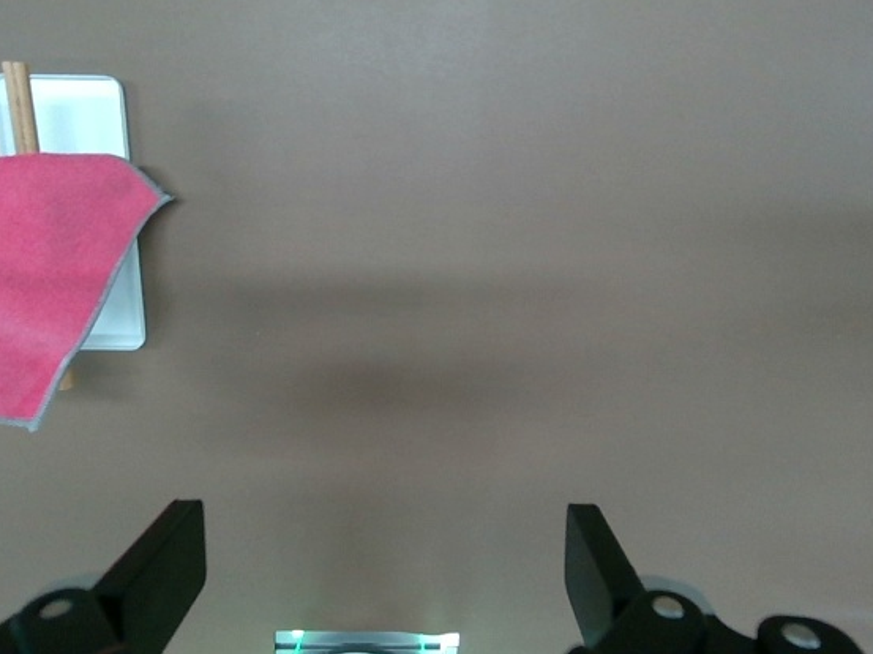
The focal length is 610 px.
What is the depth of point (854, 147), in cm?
54.7
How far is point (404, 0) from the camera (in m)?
0.507
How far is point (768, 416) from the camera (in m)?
0.605
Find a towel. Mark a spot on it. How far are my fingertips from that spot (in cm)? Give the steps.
Where the fingertips would meet: pixel (389, 514), depth ~ 16.4 cm
Towel: pixel (29, 236), depth ~ 43.2 cm
Forward = object depth - fingertip depth = 43.2 - 16.4 = 26.8 cm
Right of the fingertips ~ -27.3 cm
Down from the fingertips ~ -9.6 cm
Distance = sqrt(forward**2 + right**2 + down**2) = sqrt(26.8**2 + (-27.3)**2 + (-9.6)**2) = 39.4 cm
